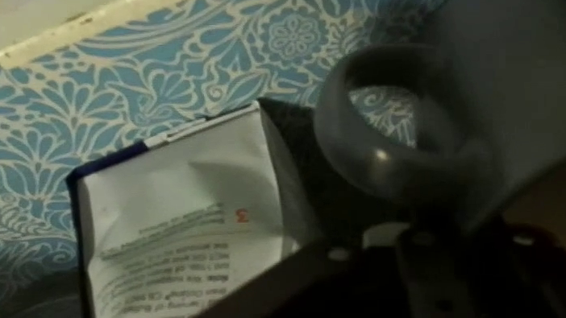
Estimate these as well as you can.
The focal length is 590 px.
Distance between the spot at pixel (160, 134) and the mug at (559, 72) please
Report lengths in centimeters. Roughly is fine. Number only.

13

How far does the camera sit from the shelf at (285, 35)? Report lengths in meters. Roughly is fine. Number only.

0.19

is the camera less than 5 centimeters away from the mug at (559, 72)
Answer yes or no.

no

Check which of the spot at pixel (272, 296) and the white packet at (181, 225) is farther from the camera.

white packet at (181, 225)

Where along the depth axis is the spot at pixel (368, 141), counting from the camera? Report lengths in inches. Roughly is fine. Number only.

5

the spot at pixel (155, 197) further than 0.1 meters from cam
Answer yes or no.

yes

